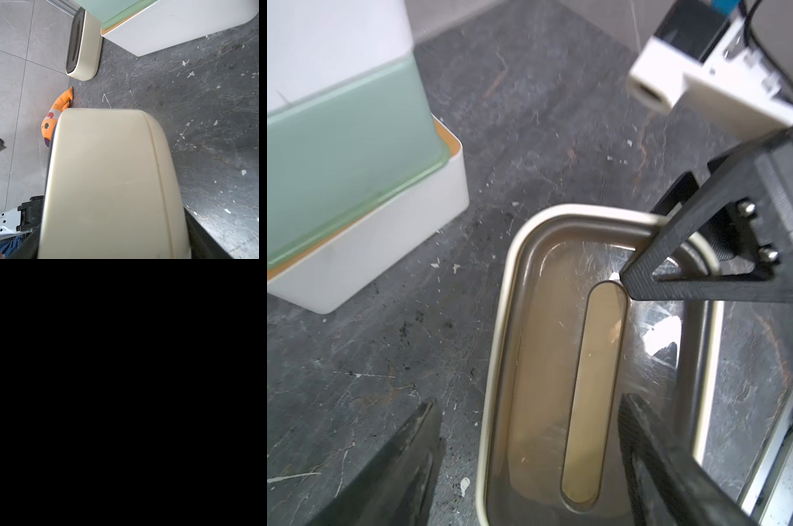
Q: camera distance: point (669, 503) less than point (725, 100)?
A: yes
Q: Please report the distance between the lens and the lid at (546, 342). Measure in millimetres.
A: 177 millimetres
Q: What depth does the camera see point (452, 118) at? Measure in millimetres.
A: 438 millimetres
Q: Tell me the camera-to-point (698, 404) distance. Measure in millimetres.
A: 152 millimetres
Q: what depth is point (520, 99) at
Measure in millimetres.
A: 465 millimetres
